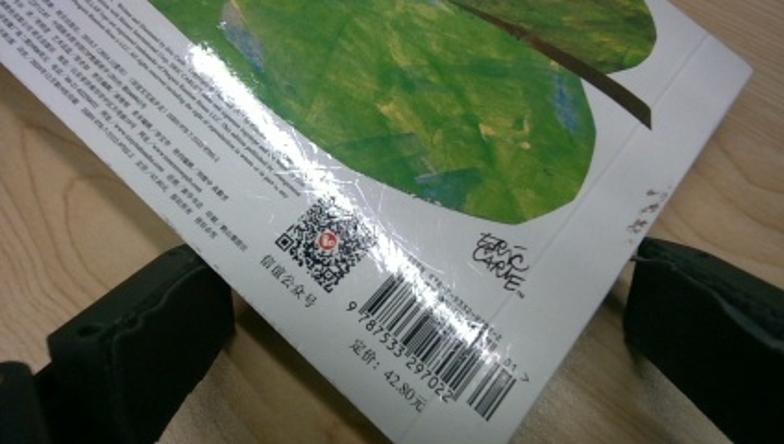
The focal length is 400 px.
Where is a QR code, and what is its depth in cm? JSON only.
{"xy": [328, 241], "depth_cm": 7.8}
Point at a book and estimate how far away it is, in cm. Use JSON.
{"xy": [413, 160], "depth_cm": 8.4}
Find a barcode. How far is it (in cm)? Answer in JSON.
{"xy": [442, 335], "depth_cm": 7.6}
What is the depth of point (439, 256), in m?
0.079
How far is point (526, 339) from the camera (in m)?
0.077
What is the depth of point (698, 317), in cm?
6.5
